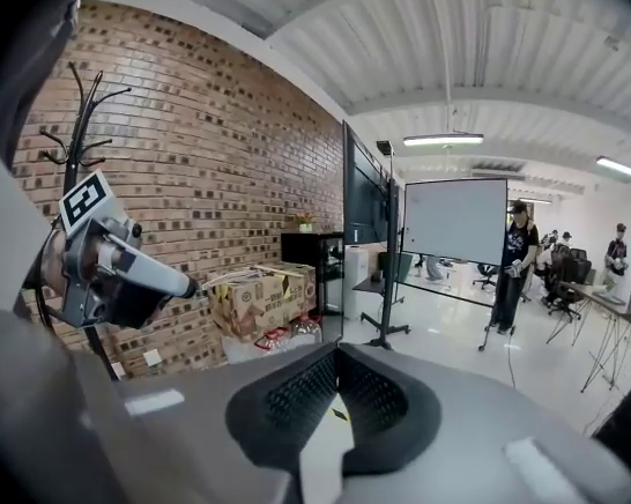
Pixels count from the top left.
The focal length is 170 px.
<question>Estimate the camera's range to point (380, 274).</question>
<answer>It's 153 centimetres away.</answer>
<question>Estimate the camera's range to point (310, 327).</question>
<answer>It's 114 centimetres away.</answer>
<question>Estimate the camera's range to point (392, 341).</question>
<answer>It's 148 centimetres away.</answer>
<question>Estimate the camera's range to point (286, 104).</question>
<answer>It's 129 centimetres away.</answer>
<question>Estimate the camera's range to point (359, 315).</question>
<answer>It's 195 centimetres away.</answer>
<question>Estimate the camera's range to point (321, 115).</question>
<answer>It's 166 centimetres away.</answer>
